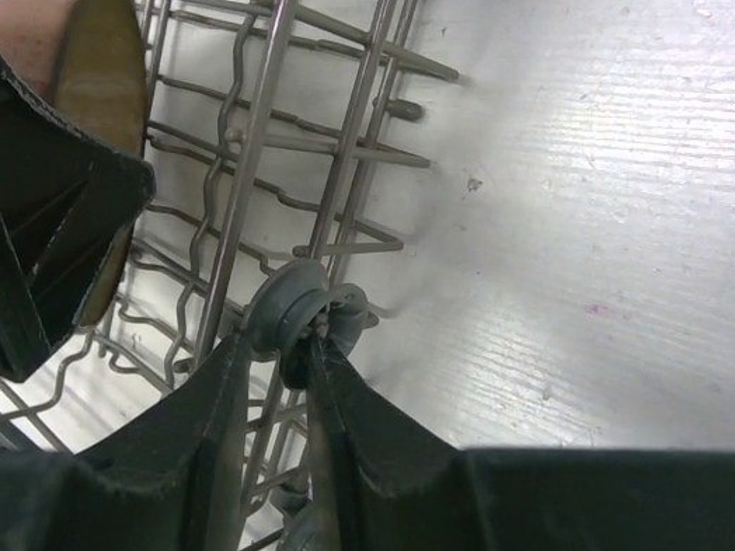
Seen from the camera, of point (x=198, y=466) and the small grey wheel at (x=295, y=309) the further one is the small grey wheel at (x=295, y=309).
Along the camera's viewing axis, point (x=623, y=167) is 17.9 centimetres out.
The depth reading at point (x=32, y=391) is 37.4 centimetres.
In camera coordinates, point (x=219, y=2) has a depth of 25.4 centimetres.
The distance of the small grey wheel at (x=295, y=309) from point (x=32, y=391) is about 31.9 centimetres.
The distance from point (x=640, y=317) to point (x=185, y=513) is 15.3 centimetres.
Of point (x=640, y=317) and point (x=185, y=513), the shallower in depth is point (x=185, y=513).
